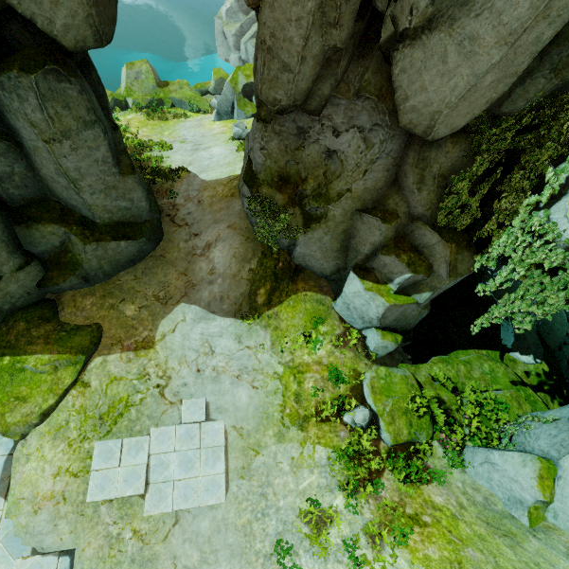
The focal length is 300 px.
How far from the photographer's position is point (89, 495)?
28.9 feet

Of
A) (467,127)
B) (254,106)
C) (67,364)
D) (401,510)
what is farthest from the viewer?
(254,106)

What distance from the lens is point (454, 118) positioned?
24.8 feet

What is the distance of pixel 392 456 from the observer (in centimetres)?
1045

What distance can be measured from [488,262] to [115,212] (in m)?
13.0

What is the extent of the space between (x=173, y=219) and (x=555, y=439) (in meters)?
16.0

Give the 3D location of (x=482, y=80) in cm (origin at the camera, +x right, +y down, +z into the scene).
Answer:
(427, -441, 661)

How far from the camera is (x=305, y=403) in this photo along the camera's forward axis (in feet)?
35.6

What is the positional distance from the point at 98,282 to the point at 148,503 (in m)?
8.12

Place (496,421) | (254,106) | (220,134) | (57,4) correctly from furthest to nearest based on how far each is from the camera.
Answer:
(254,106) > (220,134) > (496,421) > (57,4)

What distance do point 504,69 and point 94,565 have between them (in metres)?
15.9

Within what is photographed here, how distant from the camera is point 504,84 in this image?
6844mm

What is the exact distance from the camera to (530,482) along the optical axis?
26.3 feet

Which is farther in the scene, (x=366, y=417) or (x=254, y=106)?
(x=254, y=106)

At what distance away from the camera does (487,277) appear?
1646cm

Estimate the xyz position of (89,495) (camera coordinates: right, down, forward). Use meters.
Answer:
(-5.73, 6.21, 8.81)

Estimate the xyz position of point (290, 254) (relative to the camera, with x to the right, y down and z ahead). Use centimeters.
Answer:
(22, -116, 1164)

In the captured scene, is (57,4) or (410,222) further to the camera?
(410,222)

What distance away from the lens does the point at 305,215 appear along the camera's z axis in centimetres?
1051

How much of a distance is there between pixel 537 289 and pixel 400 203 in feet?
14.1

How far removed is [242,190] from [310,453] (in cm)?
939

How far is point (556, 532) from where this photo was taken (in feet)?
25.4

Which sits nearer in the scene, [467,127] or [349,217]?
[467,127]
